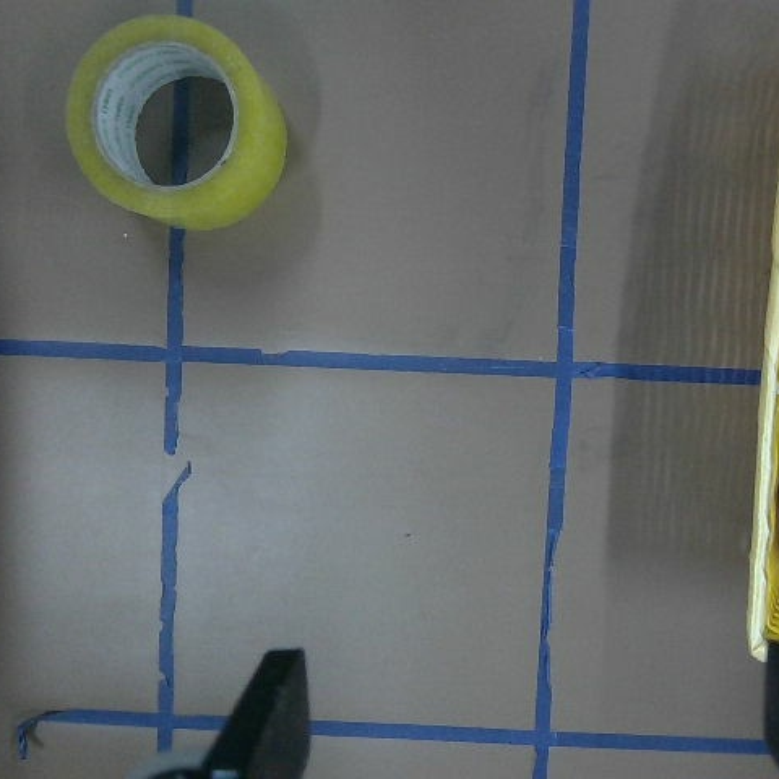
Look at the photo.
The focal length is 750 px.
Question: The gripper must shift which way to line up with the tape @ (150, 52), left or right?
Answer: left

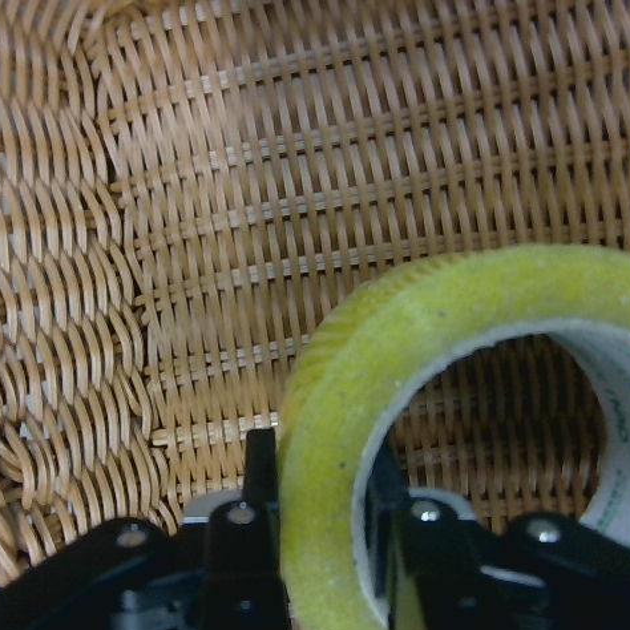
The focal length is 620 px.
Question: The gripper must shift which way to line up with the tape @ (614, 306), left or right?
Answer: right

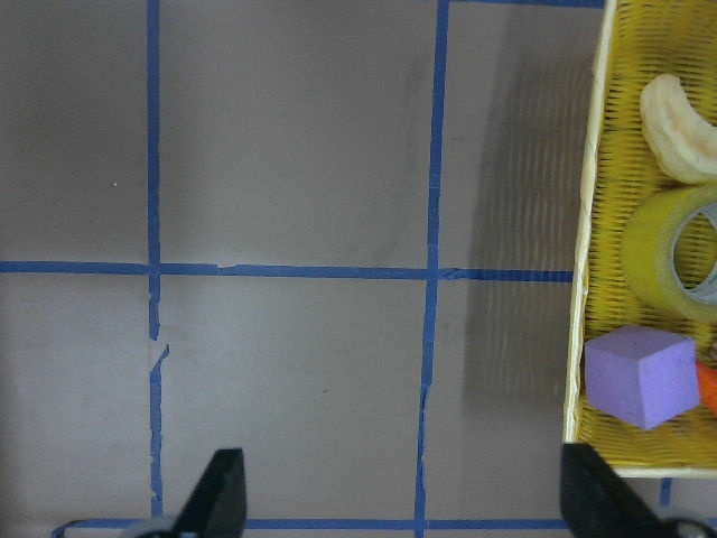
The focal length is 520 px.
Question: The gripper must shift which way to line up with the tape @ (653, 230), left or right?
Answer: right

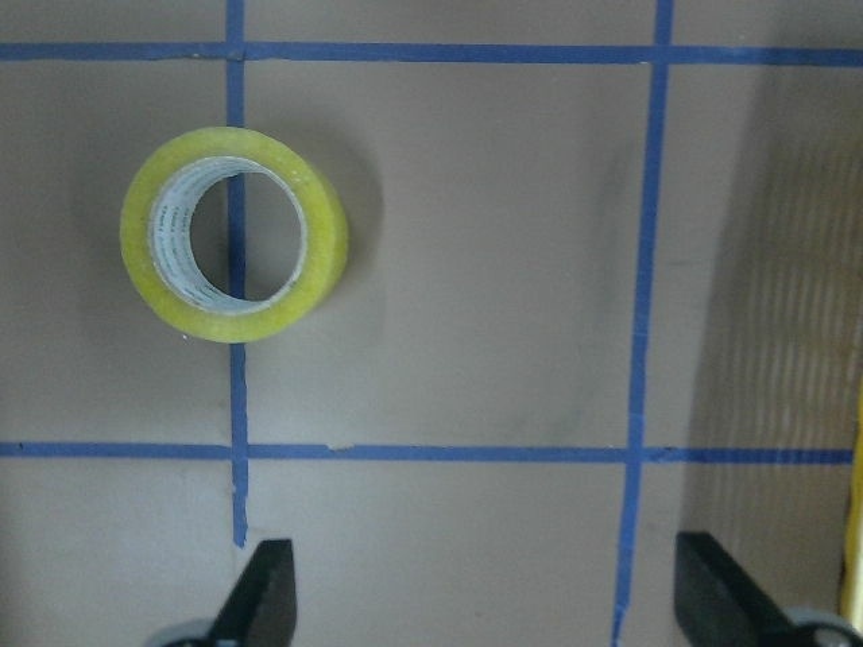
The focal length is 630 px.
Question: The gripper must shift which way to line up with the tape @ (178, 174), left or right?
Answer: left

